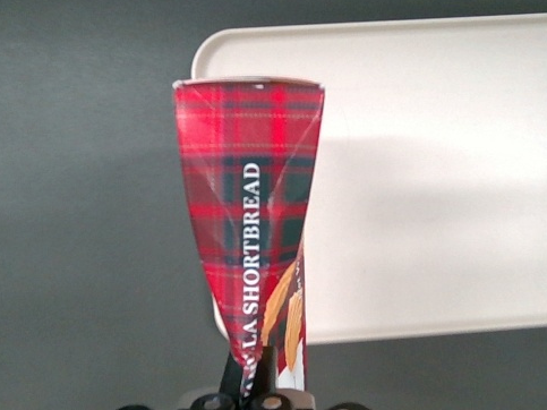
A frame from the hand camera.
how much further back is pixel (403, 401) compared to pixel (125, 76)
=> 54 mm.
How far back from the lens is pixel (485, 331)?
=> 395 mm.
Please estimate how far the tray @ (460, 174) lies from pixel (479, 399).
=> 219 mm.
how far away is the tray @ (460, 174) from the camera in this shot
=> 367 mm.
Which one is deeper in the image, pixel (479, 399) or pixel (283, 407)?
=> Pixel (479, 399).
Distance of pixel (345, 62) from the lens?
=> 352 mm.
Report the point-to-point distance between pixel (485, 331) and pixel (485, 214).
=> 111 mm.
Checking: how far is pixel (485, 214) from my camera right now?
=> 373 mm.
